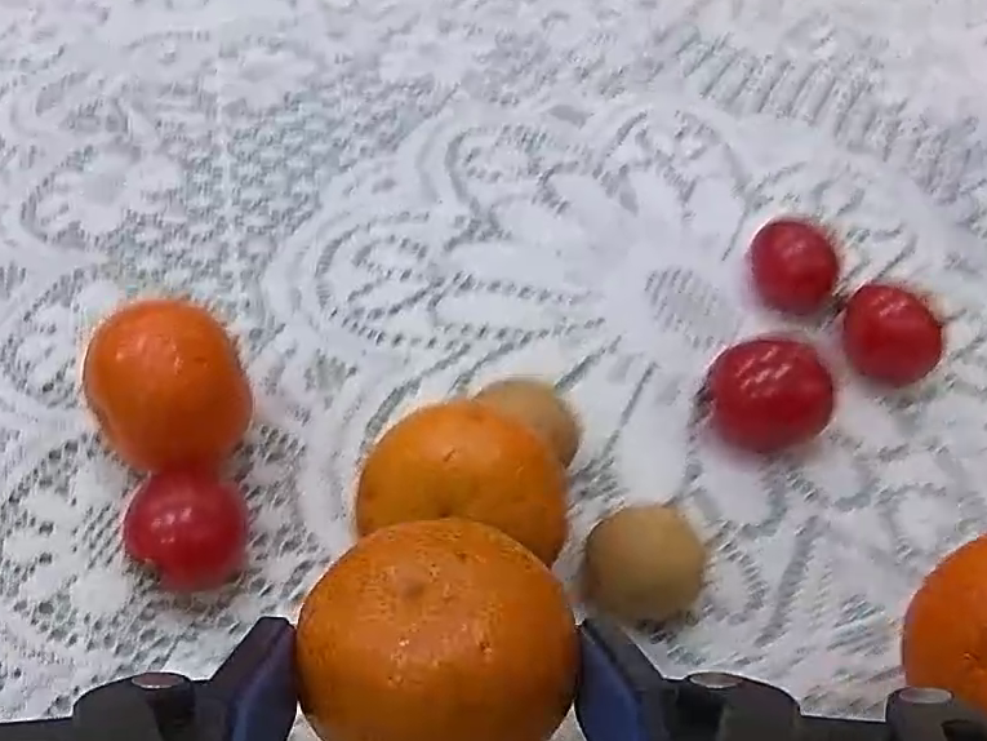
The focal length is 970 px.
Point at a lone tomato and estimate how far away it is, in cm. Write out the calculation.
Pixel: (186, 529)
Edges: (123, 531), (248, 531)
Size in pixels = 248 - 123 = 125 px
True size: about 2.8 cm
Depth = focal length * true size / size in pixels = 970 * 2.8 / 125 = 21.7 cm
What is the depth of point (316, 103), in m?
0.362
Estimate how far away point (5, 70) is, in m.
0.389
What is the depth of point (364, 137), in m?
0.344
